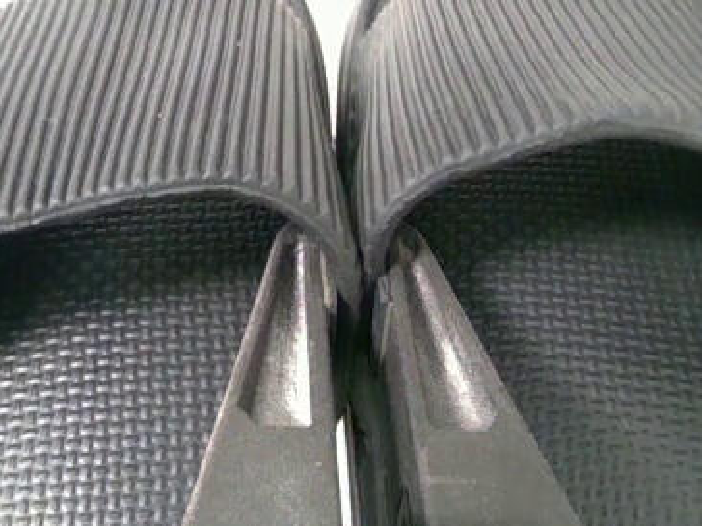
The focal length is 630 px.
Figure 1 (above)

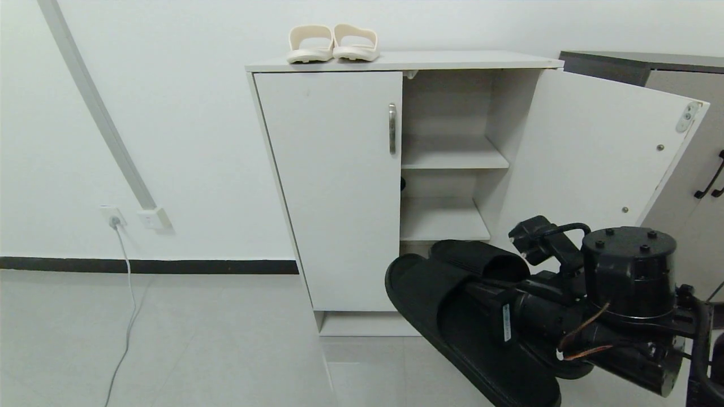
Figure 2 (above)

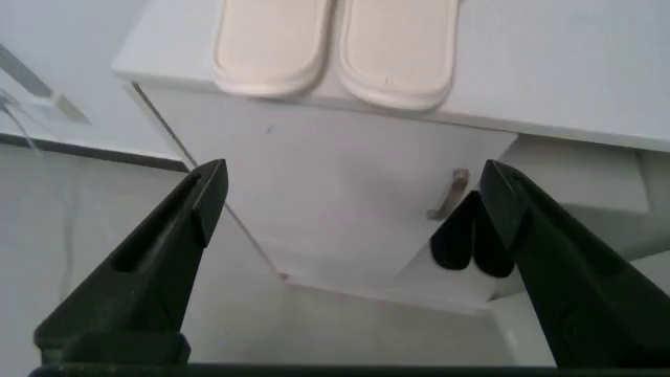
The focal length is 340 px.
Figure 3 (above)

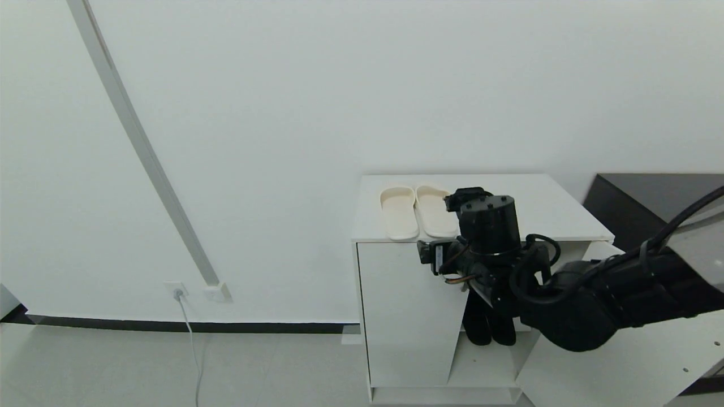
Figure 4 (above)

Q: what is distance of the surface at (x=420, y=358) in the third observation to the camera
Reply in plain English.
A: From where the picture was taken, the surface at (x=420, y=358) in the third observation is about 29.5 inches away.
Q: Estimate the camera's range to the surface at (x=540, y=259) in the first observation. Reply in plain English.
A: The estimated depth of the surface at (x=540, y=259) in the first observation from the camera is 5.3 inches.
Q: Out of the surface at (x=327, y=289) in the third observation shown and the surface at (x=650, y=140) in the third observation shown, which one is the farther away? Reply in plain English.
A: Out of the surface at (x=327, y=289) in the third observation shown and the surface at (x=650, y=140) in the third observation shown, the one further from the camera is the surface at (x=327, y=289) in the third observation shown.
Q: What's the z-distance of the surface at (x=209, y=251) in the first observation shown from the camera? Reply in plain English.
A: The camera sees the surface at (x=209, y=251) in the first observation shown at a depth of 5.2 inches.
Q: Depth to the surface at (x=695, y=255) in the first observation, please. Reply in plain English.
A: From the lens, the surface at (x=695, y=255) in the first observation is about 5.3 inches away.
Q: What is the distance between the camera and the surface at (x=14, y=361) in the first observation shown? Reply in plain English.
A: The surface at (x=14, y=361) in the first observation shown is at a depth of 4.7 inches.
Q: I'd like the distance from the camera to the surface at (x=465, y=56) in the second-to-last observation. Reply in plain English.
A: Relative to the camera, the surface at (x=465, y=56) in the second-to-last observation sits at a depth of 9.9 inches.
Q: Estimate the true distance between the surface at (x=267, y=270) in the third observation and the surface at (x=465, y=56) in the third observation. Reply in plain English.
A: Straight-line distance, the surface at (x=267, y=270) in the third observation to the surface at (x=465, y=56) in the third observation: 27.9 inches.
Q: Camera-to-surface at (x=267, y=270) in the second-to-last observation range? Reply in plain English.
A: The camera depth at the surface at (x=267, y=270) in the second-to-last observation is 33.0 inches.
